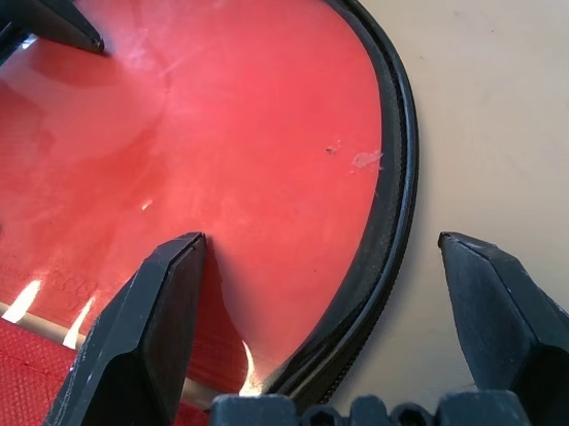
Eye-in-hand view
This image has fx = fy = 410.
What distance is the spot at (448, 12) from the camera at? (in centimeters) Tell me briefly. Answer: The estimated depth of the spot at (448, 12) from the camera is 15.9 cm.
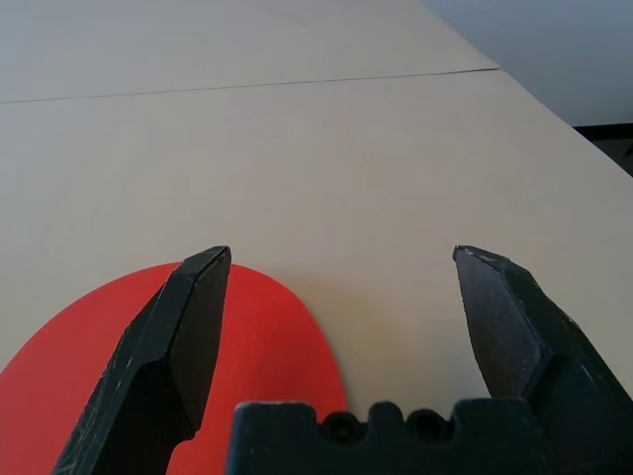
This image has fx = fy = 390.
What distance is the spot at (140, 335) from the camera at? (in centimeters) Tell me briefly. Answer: The estimated depth of the spot at (140, 335) from the camera is 7.9 cm.
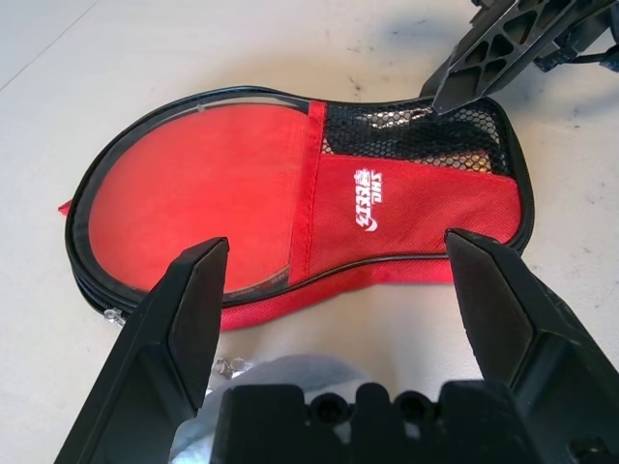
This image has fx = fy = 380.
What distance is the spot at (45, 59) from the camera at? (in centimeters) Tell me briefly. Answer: The estimated depth of the spot at (45, 59) from the camera is 39.4 cm.
